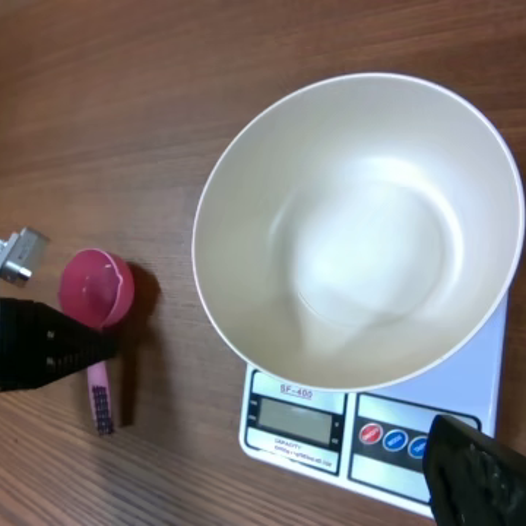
[request] Quick one: in the hand's frame, is the scale at (342, 437) up or down from the tool line, and how far?
[reply] 152 millimetres down in the tool frame.
[request] how much distance between gripper fingers and the bowl at (361, 214)
[reply] 242 millimetres from the fingertips.
[request] What's the approach-axis offset to the scale at (342, 437) from the fingertips?
[reply] About 153 millimetres, forward only.
[request] which way to nudge the arm for the scale at (342, 437), left or right
[reply] It's right for the scale at (342, 437).
